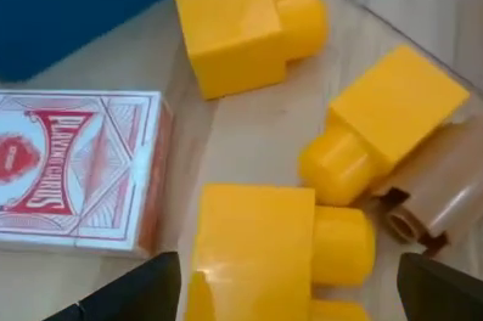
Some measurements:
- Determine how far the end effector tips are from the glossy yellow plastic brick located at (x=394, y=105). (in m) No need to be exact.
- Approx. 0.07 m
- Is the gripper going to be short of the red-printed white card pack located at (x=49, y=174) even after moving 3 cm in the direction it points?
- Yep
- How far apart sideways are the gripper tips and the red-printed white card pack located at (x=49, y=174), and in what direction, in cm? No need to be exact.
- 9 cm to the left
